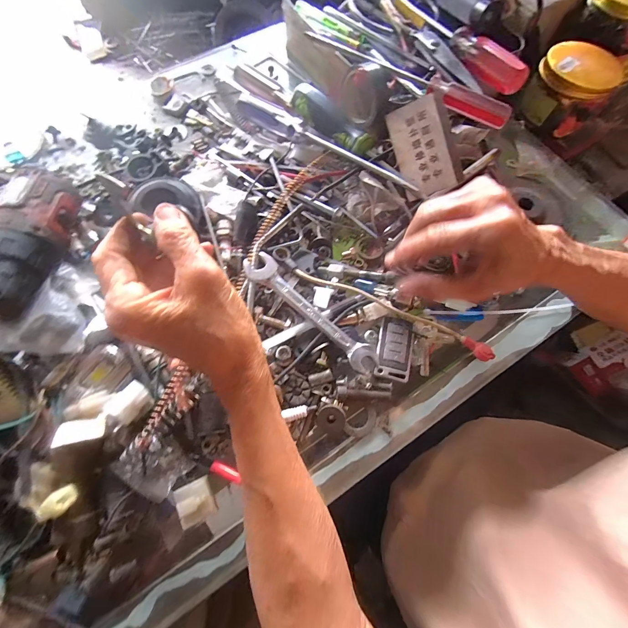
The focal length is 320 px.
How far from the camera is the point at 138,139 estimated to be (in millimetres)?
370

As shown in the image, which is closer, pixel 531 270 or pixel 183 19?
pixel 531 270

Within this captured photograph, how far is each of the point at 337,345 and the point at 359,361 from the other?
2.4 centimetres

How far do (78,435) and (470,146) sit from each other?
1.428 ft

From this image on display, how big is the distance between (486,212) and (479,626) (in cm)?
30.3

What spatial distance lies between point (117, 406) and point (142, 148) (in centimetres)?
29.2

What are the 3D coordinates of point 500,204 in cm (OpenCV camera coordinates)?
(12.3, -7.2, 20.8)

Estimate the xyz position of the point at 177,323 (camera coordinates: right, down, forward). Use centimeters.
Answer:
(-7.9, 0.5, 18.3)

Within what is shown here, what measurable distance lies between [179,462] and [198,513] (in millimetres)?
41

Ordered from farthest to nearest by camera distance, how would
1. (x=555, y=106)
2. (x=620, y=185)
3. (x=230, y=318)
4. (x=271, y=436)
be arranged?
(x=620, y=185) → (x=555, y=106) → (x=271, y=436) → (x=230, y=318)

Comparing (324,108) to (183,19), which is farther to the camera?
(183,19)

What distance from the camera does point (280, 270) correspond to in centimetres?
30.6

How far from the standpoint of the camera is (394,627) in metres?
0.38

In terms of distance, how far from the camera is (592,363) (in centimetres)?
98.6

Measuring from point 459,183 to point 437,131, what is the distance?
0.05m

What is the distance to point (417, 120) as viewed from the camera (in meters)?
0.31

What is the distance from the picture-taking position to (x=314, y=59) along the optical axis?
0.39 m

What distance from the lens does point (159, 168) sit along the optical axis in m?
0.34

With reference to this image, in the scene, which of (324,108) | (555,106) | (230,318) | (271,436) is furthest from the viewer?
(555,106)

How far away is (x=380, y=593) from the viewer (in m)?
0.42

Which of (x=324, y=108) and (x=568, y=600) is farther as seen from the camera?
(x=324, y=108)

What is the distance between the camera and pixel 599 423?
103.0 cm

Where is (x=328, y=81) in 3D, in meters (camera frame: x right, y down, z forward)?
(0.018, -0.285, 0.389)
